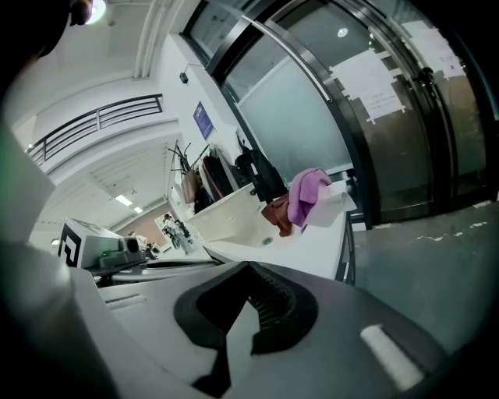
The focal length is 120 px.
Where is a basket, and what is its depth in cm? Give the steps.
Position in the image: (231, 215)
Edge pixels: (219, 200), (238, 233)
Size in pixels = sqrt((238 - 219)^2 + (233 - 200)^2) = 38 px
Real size ≈ 14.7 cm
Distance = focal length * real size / size in pixels = 120 * 14.7 / 38 = 46.4 cm
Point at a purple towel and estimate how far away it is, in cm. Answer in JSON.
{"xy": [304, 193], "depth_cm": 36.3}
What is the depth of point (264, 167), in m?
0.860
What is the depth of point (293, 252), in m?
0.230
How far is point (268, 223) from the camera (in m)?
0.578
